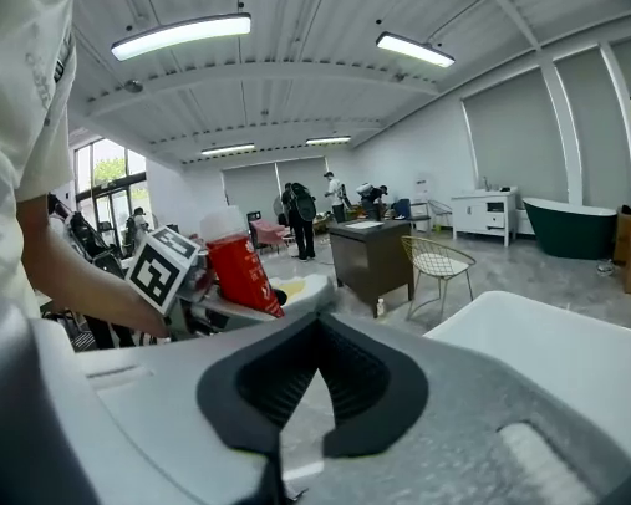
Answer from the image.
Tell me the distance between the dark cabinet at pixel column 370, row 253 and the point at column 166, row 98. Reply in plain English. The distance is about 3.10 meters.
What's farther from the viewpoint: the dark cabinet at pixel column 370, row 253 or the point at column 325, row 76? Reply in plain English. The point at column 325, row 76 is deeper.
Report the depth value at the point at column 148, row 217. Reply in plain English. Estimated at 4.21 meters.
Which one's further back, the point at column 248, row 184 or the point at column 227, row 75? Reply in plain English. Looks like the point at column 248, row 184.
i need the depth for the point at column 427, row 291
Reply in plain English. Approximately 1.66 meters.
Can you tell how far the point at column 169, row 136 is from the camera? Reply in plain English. The depth is 2.60 meters.
